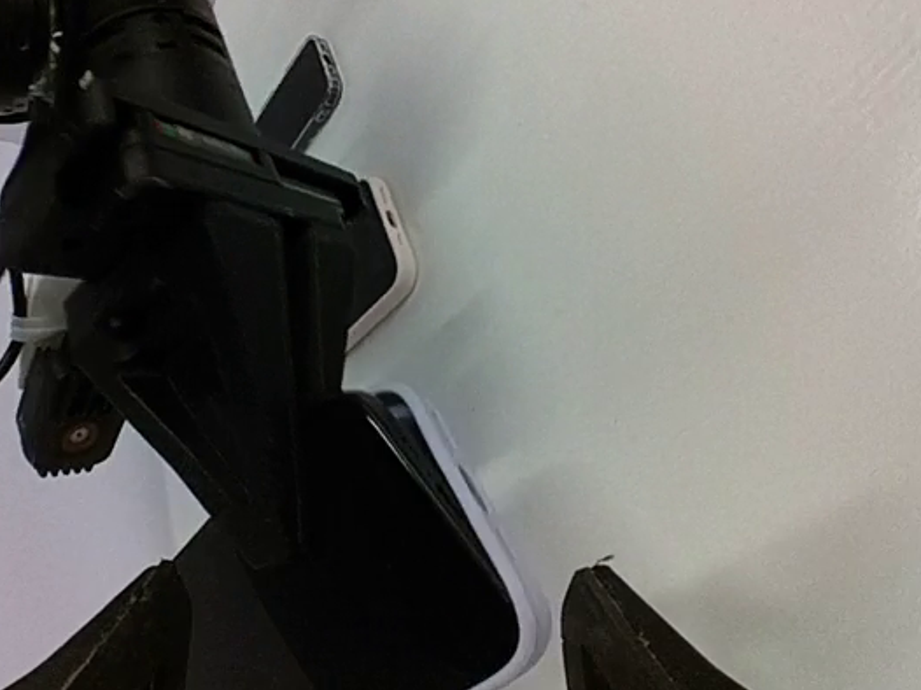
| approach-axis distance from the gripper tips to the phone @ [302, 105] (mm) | 356 |
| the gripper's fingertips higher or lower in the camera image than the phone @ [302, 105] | lower |
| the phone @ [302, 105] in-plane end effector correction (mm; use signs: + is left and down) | +56, -39 |
